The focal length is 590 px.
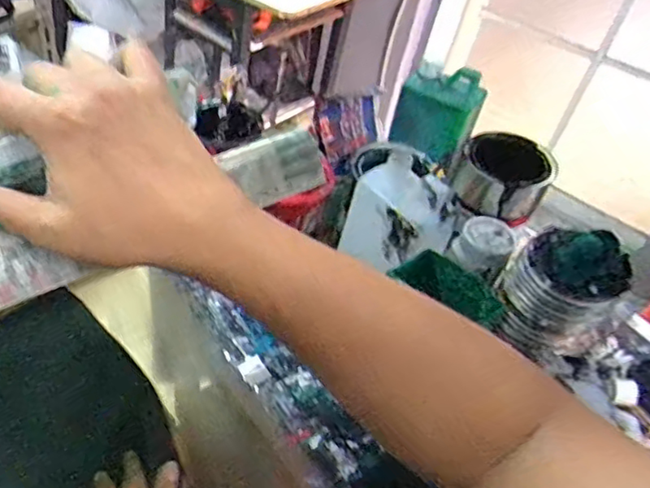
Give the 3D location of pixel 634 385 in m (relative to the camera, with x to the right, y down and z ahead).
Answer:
(0.319, 0.154, 0.710)

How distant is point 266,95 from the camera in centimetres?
211.1

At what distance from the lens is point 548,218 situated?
258.1 cm

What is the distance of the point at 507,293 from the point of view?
0.731 m

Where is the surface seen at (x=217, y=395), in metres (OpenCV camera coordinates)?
(-0.125, 0.174, 0.657)

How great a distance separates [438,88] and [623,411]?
0.424 meters

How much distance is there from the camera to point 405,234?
627 mm

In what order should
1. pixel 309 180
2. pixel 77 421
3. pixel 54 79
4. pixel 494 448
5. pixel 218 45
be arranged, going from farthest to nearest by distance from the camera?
pixel 218 45 > pixel 77 421 > pixel 309 180 > pixel 494 448 > pixel 54 79

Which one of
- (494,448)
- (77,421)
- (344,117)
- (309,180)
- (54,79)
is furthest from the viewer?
(344,117)

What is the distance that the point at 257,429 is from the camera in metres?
0.645

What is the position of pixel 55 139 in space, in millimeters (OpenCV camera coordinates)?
(-129, -50, 266)

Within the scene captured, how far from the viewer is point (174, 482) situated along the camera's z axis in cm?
49.4

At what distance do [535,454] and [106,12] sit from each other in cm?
249.0

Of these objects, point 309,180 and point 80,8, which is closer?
point 309,180

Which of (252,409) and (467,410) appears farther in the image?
(252,409)

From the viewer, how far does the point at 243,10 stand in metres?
1.773

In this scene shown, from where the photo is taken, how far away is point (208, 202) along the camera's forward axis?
299mm

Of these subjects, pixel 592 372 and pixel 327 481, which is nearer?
pixel 327 481

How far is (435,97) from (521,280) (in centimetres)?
25.5

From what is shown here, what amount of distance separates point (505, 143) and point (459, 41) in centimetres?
168.4

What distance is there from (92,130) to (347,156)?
0.542 m

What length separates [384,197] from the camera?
62.0 cm

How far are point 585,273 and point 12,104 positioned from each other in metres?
0.593
